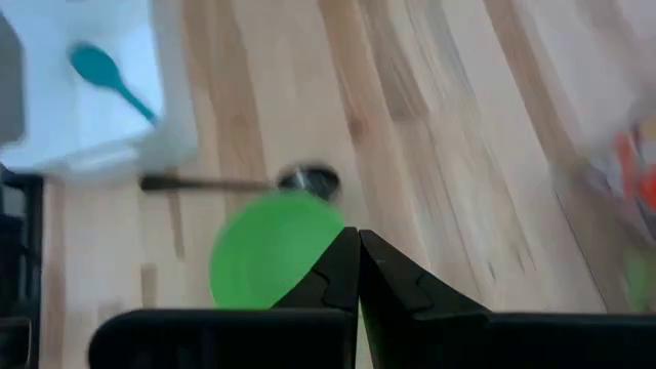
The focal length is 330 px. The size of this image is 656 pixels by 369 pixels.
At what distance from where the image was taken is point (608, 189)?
26.2cm

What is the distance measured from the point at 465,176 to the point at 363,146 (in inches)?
3.98

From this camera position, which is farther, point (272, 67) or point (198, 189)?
point (272, 67)

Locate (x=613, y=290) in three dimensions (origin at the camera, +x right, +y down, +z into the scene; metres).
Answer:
(0.239, 0.089, 0.276)

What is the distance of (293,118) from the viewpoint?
0.342 meters

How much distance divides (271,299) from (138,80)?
0.276 m

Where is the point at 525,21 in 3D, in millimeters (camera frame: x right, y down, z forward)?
(210, -174, 351)

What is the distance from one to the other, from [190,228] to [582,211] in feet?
1.191

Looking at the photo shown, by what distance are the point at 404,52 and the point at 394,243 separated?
201 millimetres

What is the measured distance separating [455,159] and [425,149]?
29 mm

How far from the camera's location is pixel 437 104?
1.097ft

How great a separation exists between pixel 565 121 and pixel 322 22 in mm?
270

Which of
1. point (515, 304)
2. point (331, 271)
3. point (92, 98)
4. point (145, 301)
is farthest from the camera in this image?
point (92, 98)

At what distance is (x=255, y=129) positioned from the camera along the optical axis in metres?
0.342

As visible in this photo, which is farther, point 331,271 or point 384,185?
point 384,185

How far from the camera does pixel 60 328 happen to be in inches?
11.96

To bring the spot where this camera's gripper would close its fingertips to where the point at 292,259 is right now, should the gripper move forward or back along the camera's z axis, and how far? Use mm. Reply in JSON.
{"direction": "forward", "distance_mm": 193}

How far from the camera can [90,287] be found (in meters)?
0.312

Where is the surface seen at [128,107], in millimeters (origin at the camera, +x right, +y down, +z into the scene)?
(-215, -84, 356)

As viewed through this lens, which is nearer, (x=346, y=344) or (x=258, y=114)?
(x=346, y=344)

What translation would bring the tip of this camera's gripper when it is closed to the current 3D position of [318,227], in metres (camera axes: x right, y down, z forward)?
(-0.020, 0.020, 0.197)

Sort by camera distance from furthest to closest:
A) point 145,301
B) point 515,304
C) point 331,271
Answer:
point 145,301 → point 515,304 → point 331,271

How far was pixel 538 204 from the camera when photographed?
0.989ft

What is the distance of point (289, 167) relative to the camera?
12.94 inches

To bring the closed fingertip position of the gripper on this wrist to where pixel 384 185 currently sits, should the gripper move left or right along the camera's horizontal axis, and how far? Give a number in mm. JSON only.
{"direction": "right", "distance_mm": 43}

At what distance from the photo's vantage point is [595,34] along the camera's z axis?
0.341 meters

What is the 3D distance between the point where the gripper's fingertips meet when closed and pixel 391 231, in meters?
0.203
